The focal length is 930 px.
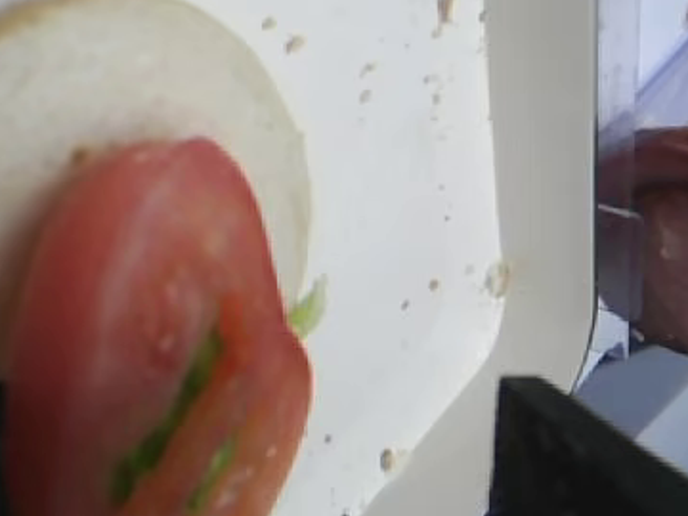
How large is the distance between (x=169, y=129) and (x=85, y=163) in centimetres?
1.6

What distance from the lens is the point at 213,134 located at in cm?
15.0

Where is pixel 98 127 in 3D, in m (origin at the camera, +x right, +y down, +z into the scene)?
(-0.035, -0.019, 0.132)

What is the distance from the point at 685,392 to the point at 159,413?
1.178 feet

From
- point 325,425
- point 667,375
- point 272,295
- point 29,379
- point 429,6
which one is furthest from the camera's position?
point 667,375

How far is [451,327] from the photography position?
10.52 inches

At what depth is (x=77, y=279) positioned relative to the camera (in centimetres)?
11.6

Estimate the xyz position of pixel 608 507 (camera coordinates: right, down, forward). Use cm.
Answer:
(2.5, 2.3, 9.2)

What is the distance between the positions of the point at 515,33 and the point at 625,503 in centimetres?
16.0

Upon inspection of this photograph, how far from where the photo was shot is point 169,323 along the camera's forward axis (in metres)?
0.125

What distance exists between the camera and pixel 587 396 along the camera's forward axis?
0.464 m

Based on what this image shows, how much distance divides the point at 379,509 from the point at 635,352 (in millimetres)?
223

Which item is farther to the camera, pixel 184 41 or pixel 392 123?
pixel 392 123

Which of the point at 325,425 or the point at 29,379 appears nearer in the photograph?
the point at 29,379

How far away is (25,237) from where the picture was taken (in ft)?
0.419

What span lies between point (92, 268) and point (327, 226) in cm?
9.3

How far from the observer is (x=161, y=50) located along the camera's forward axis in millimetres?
141

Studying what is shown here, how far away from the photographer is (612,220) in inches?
10.65

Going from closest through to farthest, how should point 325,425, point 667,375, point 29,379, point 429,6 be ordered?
point 29,379, point 429,6, point 325,425, point 667,375

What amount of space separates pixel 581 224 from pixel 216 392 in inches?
5.93

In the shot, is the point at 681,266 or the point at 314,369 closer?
the point at 314,369

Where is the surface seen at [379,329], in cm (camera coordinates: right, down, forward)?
(0.9, 1.8, 23.6)

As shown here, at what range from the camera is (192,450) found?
0.134m
